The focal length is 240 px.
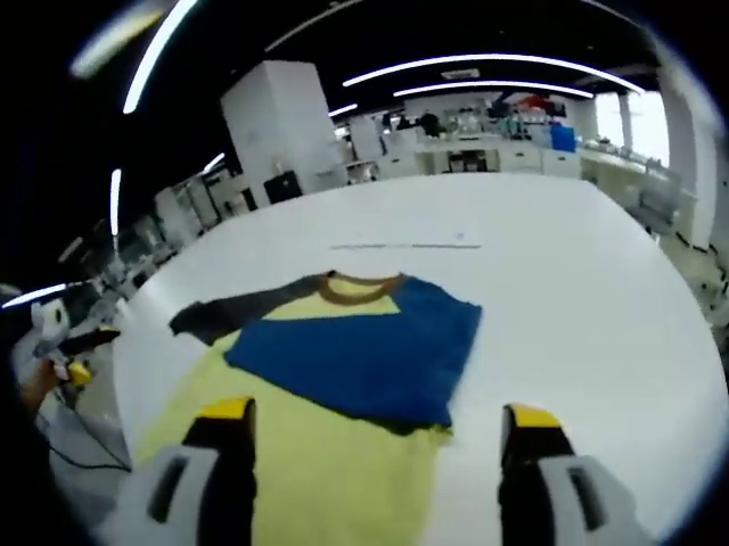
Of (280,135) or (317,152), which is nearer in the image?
(280,135)

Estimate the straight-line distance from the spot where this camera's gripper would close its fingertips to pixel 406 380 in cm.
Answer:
7.2

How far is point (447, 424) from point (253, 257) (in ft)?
1.97

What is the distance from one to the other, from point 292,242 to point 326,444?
0.51m

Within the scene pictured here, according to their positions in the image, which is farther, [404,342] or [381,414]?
[404,342]

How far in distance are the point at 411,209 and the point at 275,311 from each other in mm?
398

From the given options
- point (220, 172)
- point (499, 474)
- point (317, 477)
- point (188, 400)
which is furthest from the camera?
point (220, 172)

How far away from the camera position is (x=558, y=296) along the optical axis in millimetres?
224

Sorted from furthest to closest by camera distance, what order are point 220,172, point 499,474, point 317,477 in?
point 220,172 → point 317,477 → point 499,474

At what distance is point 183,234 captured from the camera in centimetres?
380.9

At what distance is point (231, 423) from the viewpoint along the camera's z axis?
72 millimetres

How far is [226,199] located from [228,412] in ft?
18.37

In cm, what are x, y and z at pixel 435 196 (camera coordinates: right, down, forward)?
(16.6, -27.0, 60.7)

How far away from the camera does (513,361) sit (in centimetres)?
18.3

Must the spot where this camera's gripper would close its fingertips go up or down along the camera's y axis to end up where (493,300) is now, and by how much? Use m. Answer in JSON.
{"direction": "up", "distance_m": 0.048}

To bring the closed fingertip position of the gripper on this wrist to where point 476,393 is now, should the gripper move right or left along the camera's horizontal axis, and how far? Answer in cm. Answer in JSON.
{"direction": "right", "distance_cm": 7.2}

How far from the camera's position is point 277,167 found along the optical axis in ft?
7.71

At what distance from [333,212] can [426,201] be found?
0.29 metres

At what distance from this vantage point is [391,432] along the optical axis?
164mm

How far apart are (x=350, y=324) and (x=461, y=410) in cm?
15.7

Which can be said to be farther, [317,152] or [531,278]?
[317,152]

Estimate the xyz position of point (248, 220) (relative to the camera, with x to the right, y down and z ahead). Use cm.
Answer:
(-68.5, -40.4, 113.1)

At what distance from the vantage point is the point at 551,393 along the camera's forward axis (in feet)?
0.47

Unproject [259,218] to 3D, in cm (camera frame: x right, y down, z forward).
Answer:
(-56.8, -37.0, 103.9)

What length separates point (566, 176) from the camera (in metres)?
1.42

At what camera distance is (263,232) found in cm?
77.6

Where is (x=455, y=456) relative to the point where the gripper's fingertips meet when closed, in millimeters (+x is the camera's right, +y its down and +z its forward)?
(46, 61, 8)
